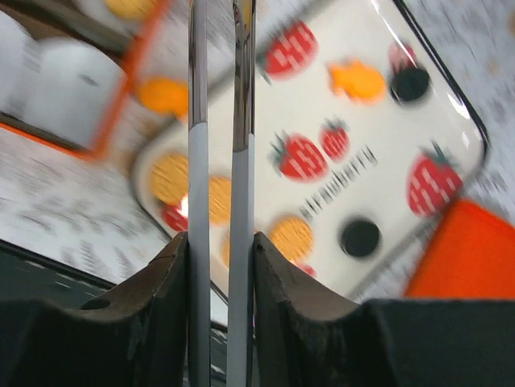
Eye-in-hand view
Tell me the sideways distance I'd have to cover to line up with the tray at [370, 153].
(A) left: 16.5 cm
(B) right: 16.5 cm
B
What's the remaining forward stroke to the orange fish-shaped cracker at [359, 81]?
(A) 24.6 cm
(B) 53.4 cm
(C) 5.2 cm
(D) 11.3 cm
A
how far do I still have to push forward to be even with the golden cookie at [166, 177]
(A) 46.8 cm
(B) 14.8 cm
(C) 26.3 cm
B
how far do I still have to push forward to be even with the tray at [370, 153]
(A) 20.5 cm
(B) 14.4 cm
A
For alignment with the golden cookie at [166, 177], would you move the gripper left or right?
(A) left
(B) right
A
In this picture, the orange fish-shaped cracker at [359, 81] is left of the gripper or right?
(A) left
(B) right
B
